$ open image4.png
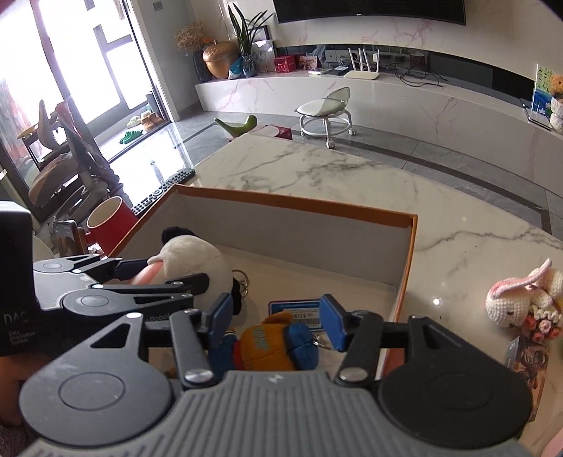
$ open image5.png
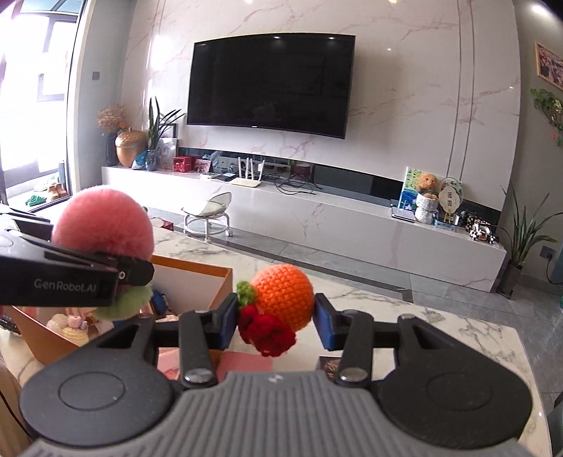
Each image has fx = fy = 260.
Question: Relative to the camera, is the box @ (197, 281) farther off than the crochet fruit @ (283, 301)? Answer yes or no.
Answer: Yes

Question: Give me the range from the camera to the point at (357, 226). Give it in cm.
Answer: 149.0 cm

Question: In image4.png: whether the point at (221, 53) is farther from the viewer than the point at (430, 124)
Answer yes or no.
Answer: Yes

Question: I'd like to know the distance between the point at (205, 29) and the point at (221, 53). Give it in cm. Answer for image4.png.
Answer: 49.3 cm

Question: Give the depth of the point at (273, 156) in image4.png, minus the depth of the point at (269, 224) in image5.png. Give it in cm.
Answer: -114.4 cm

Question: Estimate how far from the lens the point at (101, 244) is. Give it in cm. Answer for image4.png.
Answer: 37.8 cm

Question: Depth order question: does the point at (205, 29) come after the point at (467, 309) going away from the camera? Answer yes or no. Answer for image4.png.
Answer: Yes

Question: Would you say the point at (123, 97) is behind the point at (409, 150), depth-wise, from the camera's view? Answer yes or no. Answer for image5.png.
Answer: Yes

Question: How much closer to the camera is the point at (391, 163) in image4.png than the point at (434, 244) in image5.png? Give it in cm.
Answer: 21.1 cm

